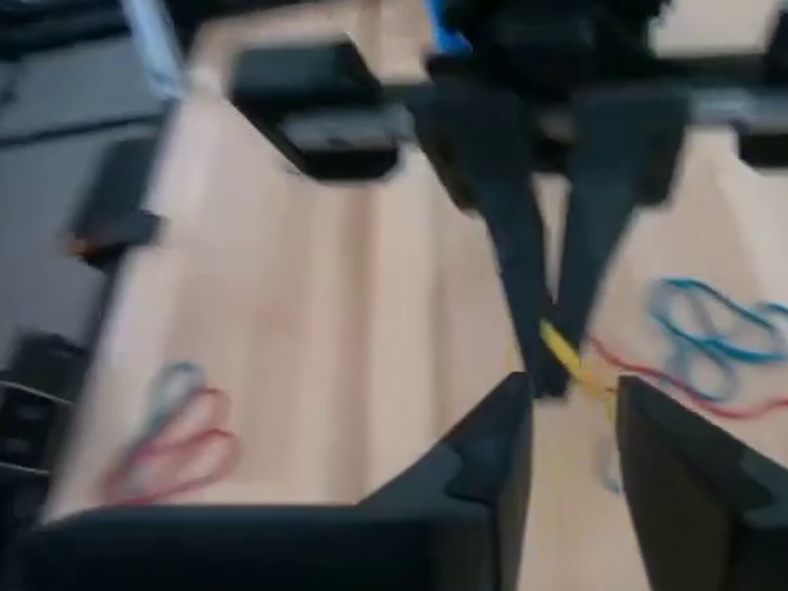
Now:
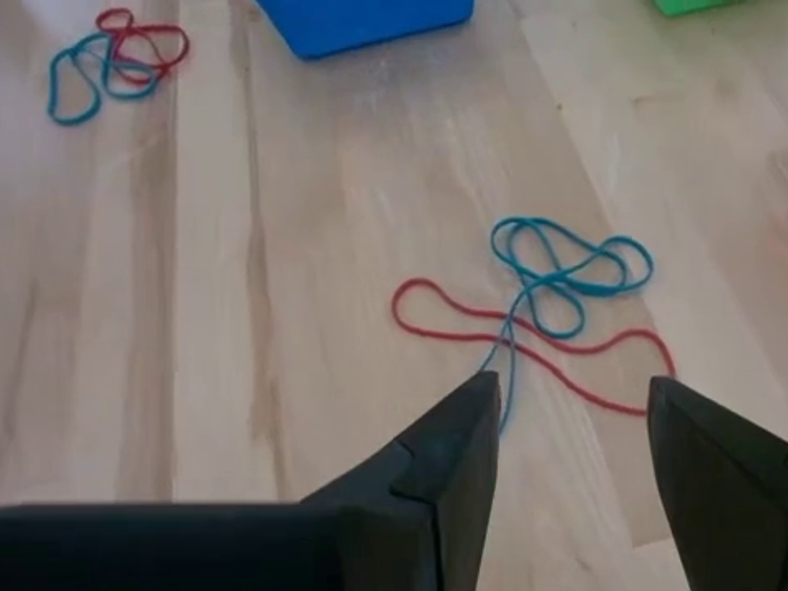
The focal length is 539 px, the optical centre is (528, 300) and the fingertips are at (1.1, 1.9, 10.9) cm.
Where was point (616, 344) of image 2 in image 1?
[765, 412]
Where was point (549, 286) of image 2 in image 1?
[702, 348]
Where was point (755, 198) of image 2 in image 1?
out of view
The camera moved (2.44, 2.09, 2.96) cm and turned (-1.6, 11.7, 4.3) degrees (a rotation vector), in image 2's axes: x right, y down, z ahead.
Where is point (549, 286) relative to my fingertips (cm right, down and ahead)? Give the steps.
Same point in image 1: (702, 348)
Lens distortion: small
Without the rotation = (702, 348) rotated by (1.6, -11.7, -4.3) degrees = (589, 323)
Parallax in x = 589 - 549 = 40 px
Pixels from centre = 589 - 528 = 61 px
Depth = (focal length * move right - pixels from centre * move ahead) / parallax = (539 * 2.44 - 61 * 2.96) / 40 = (1315.16 - 180.56) / 40 = 1134.6 / 40 = 28.4 cm
Right of the camera = (x - centre x) * depth / focal length = (549 - 528) * 28.4 / 539 = 1.1 cm
Down from the camera = (y - centre y) * depth / focal length = (286 - 300) * 28.4 / 539 = -0.7 cm
Offset = (right, down, depth) - fingertips = (1.1, -0.7, 28.4) - (1.1, 1.9, 10.9) = (0.0, -2.6, 17.5) cm
Is that point where the fingertips would close? no
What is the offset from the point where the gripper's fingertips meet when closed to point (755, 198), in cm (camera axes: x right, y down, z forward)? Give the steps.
Same point in image 1: out of view, so can't triangulate
Depth ~ 31.3 cm
Right of the camera = (x - centre x) * depth / focal length = (755 - 528) * 31.3 / 539 = 13.2 cm
Down from the camera = (y - centre y) * depth / focal length = (198 - 300) * 31.3 / 539 = -5.9 cm
Offset = (right, down, depth) - fingertips = (13.2, -5.9, 31.3) - (1.1, 1.9, 10.9) = (12.1, -7.8, 20.4) cm
Is that point where the fingertips would close? no
